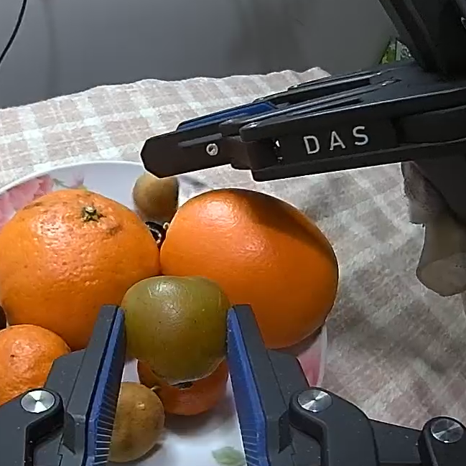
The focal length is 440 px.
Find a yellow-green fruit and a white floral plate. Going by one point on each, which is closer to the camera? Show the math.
Yellow-green fruit: at (174, 318), depth ≈ 11.4 cm
White floral plate: at (198, 457), depth ≈ 14.6 cm
Compare the depths: 11.4 < 14.6
Closer to the camera: yellow-green fruit
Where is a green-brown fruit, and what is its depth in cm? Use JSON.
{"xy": [154, 195], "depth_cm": 21.3}
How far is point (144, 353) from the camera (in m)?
0.117
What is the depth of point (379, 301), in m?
0.250
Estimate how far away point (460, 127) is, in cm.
10.8
